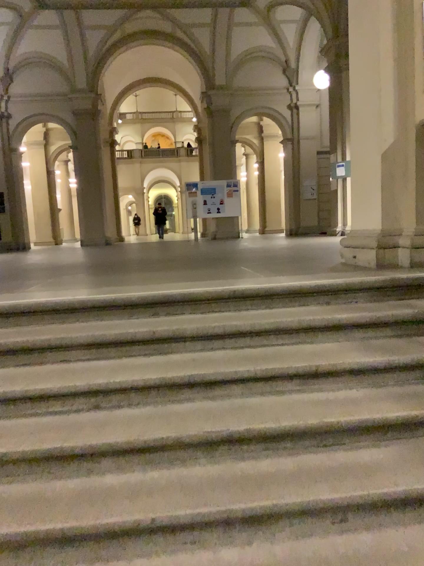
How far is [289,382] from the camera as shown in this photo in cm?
226

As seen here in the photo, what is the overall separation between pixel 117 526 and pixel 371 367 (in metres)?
1.39

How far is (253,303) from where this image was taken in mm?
2812

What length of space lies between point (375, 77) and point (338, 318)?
6.78 feet

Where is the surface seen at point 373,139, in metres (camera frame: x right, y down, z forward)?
(1.26, -1.07, 3.64)

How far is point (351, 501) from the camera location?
5.58 ft

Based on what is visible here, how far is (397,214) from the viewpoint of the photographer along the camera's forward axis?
3.47m

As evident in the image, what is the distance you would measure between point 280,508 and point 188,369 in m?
0.80

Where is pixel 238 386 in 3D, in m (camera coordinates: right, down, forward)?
(0.13, 0.52, 2.23)

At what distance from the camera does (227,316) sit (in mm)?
2674

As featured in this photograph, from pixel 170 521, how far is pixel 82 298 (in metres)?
1.51

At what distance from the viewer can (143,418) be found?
2020mm

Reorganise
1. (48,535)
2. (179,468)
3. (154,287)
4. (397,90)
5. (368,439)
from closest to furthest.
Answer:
(48,535), (179,468), (368,439), (154,287), (397,90)

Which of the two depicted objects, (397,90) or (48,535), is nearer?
(48,535)

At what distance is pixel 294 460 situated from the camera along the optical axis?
6.16ft

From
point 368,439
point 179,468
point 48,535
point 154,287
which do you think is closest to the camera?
point 48,535

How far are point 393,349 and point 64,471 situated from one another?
1630 mm

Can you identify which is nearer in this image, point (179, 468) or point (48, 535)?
point (48, 535)

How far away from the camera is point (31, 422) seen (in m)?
1.97

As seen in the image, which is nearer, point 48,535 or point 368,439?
point 48,535

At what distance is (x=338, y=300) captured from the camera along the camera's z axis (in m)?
2.78

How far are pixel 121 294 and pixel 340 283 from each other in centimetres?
133

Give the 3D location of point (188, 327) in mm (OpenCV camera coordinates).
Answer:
(-129, 279, 2594)
